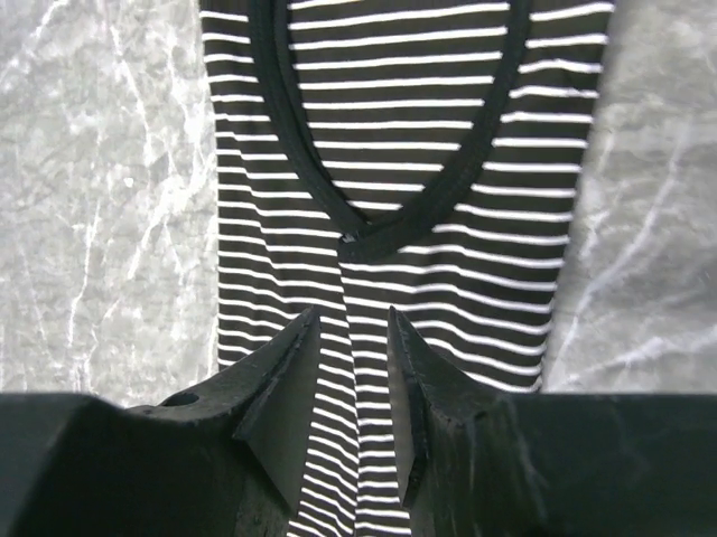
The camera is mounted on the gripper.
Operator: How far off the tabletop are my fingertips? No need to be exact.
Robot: 75 mm
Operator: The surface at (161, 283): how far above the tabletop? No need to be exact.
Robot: 0 mm
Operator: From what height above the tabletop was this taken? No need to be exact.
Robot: 203 mm
